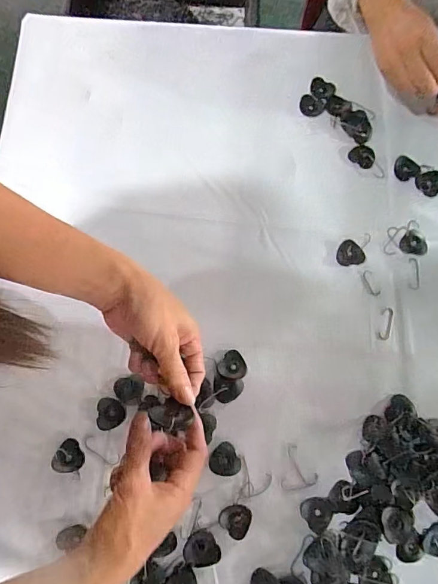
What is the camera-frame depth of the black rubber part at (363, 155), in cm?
57.4
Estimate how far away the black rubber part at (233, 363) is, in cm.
49.0
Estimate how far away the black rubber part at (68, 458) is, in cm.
46.0
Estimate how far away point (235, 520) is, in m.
0.441
